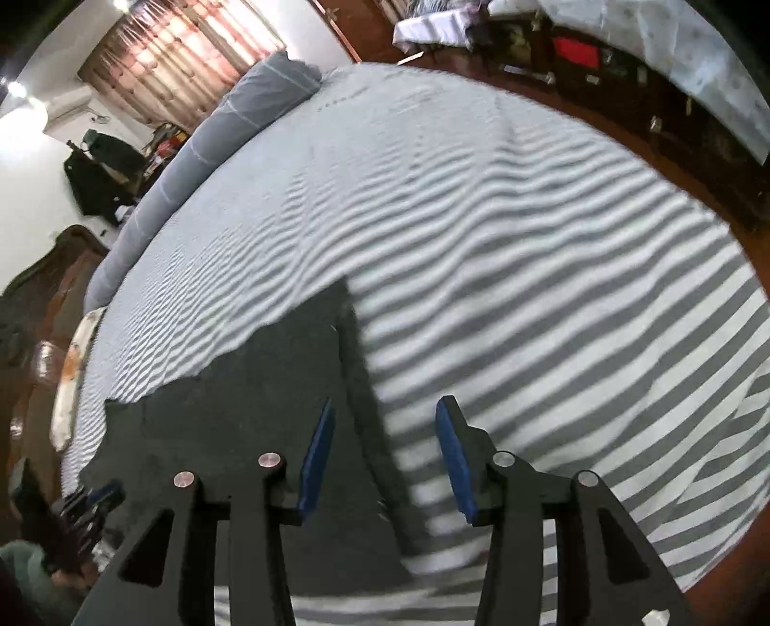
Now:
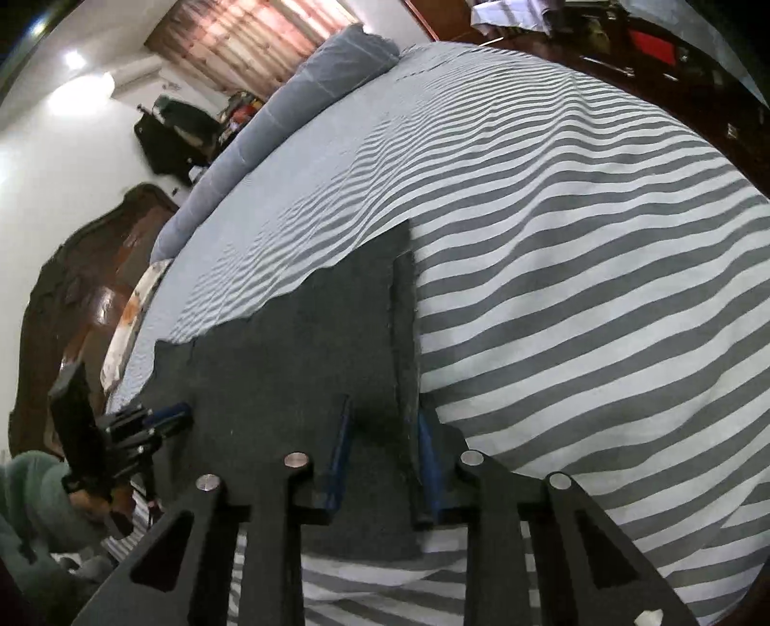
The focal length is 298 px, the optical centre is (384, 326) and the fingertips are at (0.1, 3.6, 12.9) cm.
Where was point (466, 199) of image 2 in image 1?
[398, 246]
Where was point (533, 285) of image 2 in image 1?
[469, 328]
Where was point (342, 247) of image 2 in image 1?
[281, 302]
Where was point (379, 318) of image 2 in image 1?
[329, 374]
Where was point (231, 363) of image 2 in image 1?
[185, 422]
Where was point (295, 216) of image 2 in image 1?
[228, 265]
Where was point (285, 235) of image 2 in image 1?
[220, 285]
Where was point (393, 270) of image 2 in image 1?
[336, 325]
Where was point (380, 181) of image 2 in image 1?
[311, 227]
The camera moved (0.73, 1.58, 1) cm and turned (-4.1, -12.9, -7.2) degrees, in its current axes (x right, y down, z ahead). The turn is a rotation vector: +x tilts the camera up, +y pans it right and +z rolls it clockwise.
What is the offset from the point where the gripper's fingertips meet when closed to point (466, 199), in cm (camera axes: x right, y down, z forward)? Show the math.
Same point in image 1: (398, 246)
Lens distortion: too large to triangulate
Estimated depth ≈ 16.2 cm
Right of the camera ≈ 4.9 cm
Down from the camera ≈ -7.6 cm
Offset = (right, down, depth) - fingertips = (4.9, -7.6, 16.2) - (0.1, 3.6, 12.9) = (4.8, -11.2, 3.3) cm
Between the fingers? no
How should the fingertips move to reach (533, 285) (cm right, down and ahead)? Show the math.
Same point in image 1: (469, 328)
Lens distortion: too large to triangulate
Estimated depth ≈ 11.3 cm
Right of the camera ≈ 6.2 cm
Down from the camera ≈ -1.7 cm
Offset = (right, down, depth) - fingertips = (6.2, -1.7, 11.3) - (0.1, 3.6, 12.9) = (6.1, -5.3, -1.6) cm
Between the fingers? no
